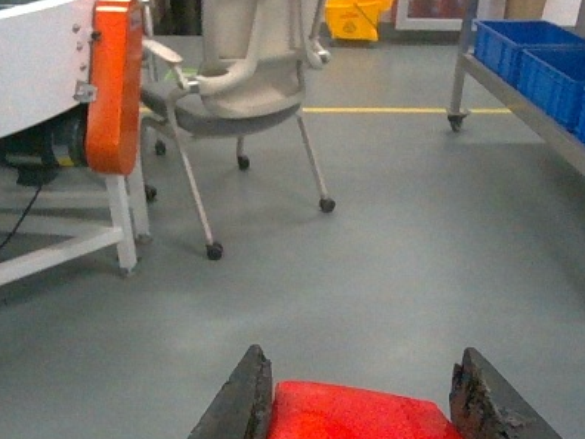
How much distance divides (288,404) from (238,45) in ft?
5.598

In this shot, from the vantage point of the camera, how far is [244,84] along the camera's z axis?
70.85 inches

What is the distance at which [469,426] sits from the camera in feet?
0.275

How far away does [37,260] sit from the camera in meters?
1.647

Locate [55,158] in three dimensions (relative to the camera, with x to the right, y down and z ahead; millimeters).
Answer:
(-599, -152, 1508)

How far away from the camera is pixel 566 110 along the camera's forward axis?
1943 millimetres

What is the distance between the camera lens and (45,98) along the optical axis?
134.7 cm

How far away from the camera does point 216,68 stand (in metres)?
1.724

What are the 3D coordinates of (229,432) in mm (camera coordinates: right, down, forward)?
(-8, 26, 73)

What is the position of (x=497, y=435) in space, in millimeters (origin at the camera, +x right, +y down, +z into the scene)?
(26, 28, 74)

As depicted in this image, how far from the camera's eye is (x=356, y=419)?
8.7 cm

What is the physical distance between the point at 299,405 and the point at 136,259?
191.8cm

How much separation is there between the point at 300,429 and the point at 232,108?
177.0 cm

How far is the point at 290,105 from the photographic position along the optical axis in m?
1.941

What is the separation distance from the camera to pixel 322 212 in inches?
88.11
